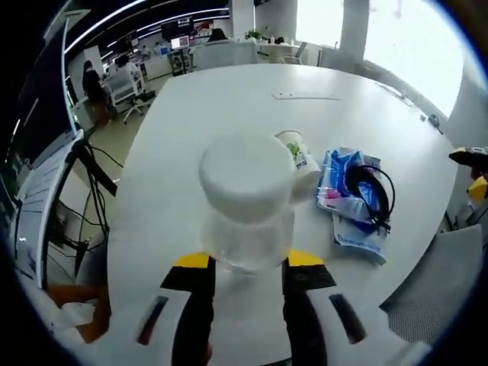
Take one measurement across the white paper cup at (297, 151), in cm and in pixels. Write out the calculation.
Real size ≈ 9.9 cm
Opposite edges: (290, 130), (310, 190)
Apparent size = √((310 - 290)² + (190 - 130)²) = 63 px
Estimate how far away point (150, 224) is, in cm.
21.3
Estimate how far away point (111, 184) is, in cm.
36.2
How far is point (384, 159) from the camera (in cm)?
29.4
